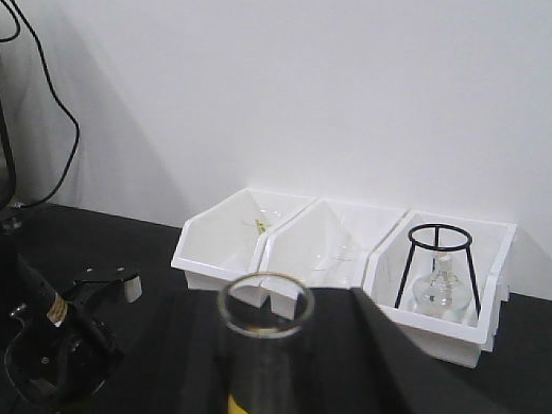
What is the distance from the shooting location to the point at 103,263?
96.1cm

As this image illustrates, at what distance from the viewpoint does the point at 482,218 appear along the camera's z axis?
790mm

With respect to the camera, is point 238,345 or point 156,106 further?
point 156,106

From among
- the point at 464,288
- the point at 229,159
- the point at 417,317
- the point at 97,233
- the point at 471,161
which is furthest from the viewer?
the point at 97,233

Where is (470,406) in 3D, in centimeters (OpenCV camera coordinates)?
(2.7, 2.7, 7.5)

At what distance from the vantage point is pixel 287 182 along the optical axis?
93.7 cm

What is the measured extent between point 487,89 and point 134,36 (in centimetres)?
64.5

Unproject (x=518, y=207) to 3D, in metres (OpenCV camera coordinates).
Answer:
(0.343, 0.000, 0.760)

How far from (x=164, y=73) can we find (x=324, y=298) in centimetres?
94.8

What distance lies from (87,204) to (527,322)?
942 millimetres

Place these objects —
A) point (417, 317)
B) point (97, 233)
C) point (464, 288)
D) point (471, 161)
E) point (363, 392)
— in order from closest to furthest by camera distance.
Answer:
point (363, 392) → point (417, 317) → point (464, 288) → point (471, 161) → point (97, 233)

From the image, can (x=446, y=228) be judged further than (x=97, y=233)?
No

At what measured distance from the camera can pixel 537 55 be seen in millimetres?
682

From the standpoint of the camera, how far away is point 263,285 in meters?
0.110

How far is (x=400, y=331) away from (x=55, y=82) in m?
1.200

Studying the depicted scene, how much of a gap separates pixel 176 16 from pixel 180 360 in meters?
0.933

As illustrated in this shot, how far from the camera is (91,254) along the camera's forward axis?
1.004m

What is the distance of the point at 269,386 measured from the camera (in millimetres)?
92

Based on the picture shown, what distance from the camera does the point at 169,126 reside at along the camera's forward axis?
1027 millimetres

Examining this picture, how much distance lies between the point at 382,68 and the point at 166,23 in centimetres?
41.7

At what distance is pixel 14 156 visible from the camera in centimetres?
110.7

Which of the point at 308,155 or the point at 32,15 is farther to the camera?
the point at 32,15

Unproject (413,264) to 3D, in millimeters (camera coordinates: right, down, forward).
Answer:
(183, 77, 712)
